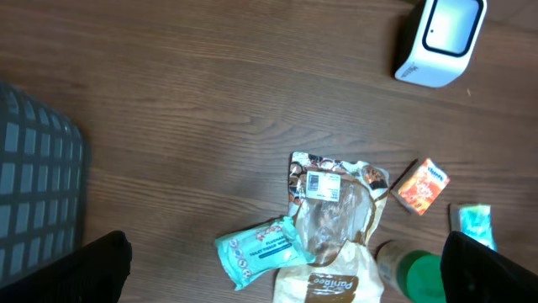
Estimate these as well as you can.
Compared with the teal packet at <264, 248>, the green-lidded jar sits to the right in the photo.
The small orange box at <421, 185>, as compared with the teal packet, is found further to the right in the image.
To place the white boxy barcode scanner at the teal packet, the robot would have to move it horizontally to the left in the image.
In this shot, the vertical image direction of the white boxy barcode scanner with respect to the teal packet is up.
